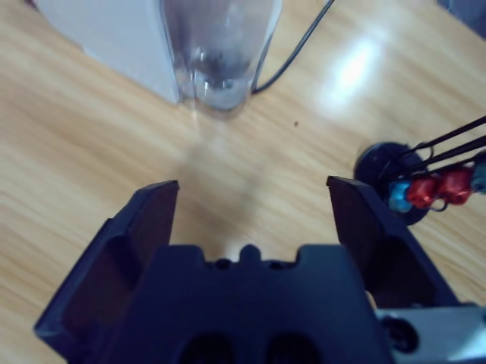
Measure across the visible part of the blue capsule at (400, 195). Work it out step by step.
Real size ≈ 3.7 cm
Edges: (400, 180), (400, 212)
Apparent size = 212 − 180 = 32 px
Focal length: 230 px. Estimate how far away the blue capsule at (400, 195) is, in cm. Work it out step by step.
Distance = focal length × real size / apparent size = 230 × 3.7 / 32 = 26.6 cm
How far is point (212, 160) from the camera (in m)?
0.260
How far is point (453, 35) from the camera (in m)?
0.366
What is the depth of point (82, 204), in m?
0.229
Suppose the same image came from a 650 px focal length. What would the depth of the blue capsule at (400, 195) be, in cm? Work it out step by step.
Distance = focal length × real size / apparent size = 650 × 3.7 / 32 = 75.2 cm
